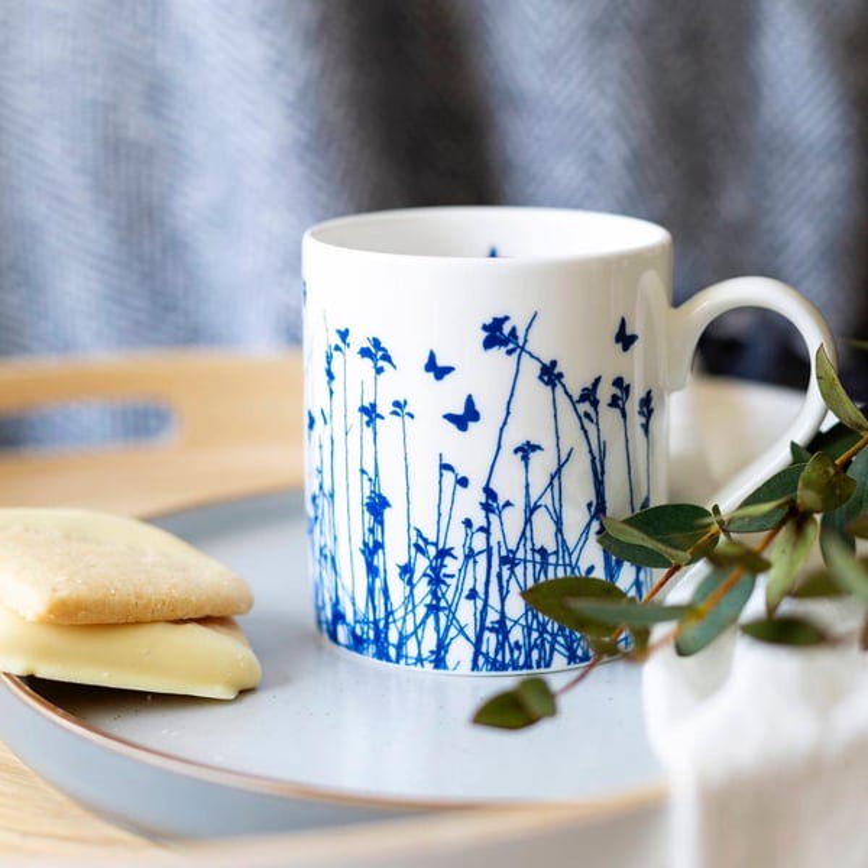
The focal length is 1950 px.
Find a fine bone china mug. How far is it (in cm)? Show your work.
Pixel: (494, 420)
Edge pixels: (350, 650), (619, 216)
Size in the image = sqrt((619 - 350)^2 + (650 - 216)^2) = 511 px
True size: about 10.7 cm
Distance = focal length * true size / size in the image = 1950 * 10.7 / 511 = 40.8 cm
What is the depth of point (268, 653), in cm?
42.7
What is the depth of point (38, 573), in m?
0.38
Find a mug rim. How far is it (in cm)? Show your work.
Pixel: (433, 214)
Edge pixels: (305, 232), (670, 235)
Size in the image = sqrt((670 - 305)^2 + (235 - 232)^2) = 365 px
True size: about 8.3 cm
Distance = focal length * true size / size in the image = 1950 * 8.3 / 365 = 44.3 cm
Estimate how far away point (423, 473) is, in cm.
40.8
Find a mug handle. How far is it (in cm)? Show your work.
Pixel: (812, 340)
Edge pixels: (739, 279), (771, 473)
Size in the image = sqrt((771 - 739)^2 + (473 - 279)^2) = 197 px
True size: about 4.3 cm
Distance = focal length * true size / size in the image = 1950 * 4.3 / 197 = 42.6 cm
